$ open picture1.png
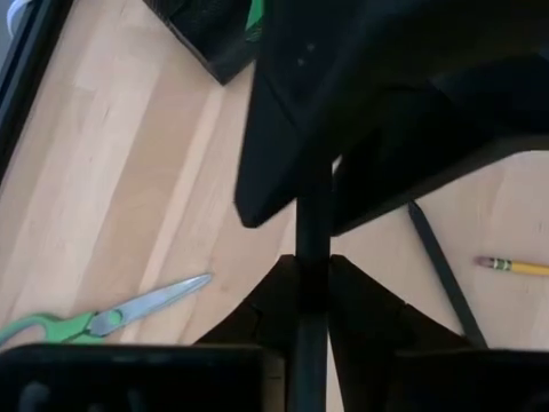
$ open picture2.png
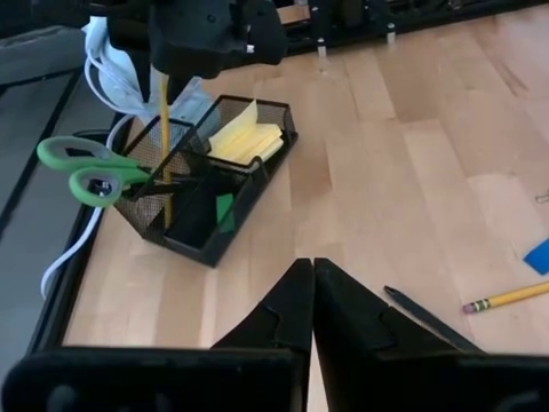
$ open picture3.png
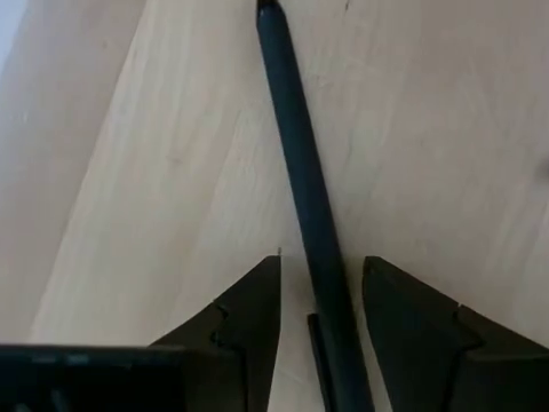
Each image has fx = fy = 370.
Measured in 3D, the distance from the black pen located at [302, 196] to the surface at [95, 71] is 3 inches.
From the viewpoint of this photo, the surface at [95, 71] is 5 inches away.
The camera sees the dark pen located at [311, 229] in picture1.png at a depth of 4 inches.
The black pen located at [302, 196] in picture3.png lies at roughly 4 inches from the camera.
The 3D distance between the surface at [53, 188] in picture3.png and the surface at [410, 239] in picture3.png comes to 5 inches.
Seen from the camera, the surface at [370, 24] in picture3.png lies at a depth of 5 inches.
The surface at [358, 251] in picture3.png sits 4 inches from the camera.
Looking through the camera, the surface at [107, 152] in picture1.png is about 12 inches away.
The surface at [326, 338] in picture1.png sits 4 inches from the camera.
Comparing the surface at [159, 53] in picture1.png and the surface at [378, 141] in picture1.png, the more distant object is the surface at [159, 53] in picture1.png.
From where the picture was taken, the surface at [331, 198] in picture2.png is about 16 inches away.
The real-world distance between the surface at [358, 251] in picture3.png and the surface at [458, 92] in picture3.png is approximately 2 inches.
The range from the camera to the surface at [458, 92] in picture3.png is 4 inches.
